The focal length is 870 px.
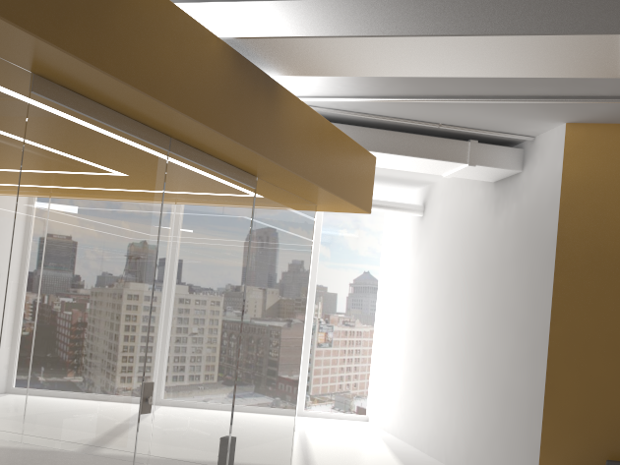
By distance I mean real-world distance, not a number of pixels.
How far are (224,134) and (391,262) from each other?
10.8 m

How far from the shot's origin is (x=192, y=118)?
630 centimetres

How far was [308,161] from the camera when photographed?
8511mm

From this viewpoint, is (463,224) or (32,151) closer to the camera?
(32,151)

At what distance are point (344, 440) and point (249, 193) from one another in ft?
23.4

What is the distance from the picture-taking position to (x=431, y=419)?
13686mm

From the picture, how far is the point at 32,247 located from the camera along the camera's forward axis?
217 inches

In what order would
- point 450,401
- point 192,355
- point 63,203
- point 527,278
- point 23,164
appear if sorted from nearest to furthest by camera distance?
point 23,164, point 63,203, point 192,355, point 527,278, point 450,401

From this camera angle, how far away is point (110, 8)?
5.29 m

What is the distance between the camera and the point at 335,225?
1787 cm

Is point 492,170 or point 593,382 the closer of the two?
point 593,382

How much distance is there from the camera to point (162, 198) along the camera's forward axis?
22.8 ft

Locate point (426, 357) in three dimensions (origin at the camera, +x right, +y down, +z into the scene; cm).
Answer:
(192, 206, 1431)

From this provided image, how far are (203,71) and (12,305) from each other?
86.9 inches

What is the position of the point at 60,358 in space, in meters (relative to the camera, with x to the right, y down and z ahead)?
(-1.67, 0.84, 5.82)

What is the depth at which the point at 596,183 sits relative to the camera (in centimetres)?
995

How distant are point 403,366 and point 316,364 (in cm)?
256

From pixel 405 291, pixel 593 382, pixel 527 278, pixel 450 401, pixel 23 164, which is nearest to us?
pixel 23 164

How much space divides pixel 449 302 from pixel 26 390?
29.3 feet

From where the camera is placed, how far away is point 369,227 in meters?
18.0

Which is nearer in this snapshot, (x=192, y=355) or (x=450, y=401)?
(x=192, y=355)

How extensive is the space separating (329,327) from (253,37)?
37.6 ft

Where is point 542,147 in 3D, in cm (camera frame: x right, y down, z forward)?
(285, -104, 1073)
